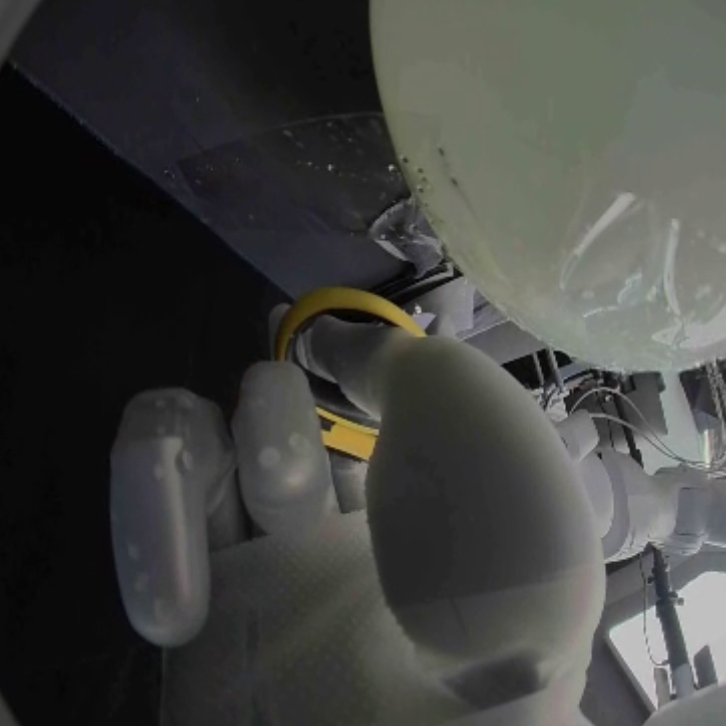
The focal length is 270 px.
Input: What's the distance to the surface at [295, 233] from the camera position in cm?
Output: about 21.1cm
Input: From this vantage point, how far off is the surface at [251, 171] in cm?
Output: about 15.8cm
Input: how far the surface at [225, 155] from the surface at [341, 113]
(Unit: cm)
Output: about 7.6cm
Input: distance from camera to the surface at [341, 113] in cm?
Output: about 13.9cm
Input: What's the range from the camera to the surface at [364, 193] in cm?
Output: about 19.0cm
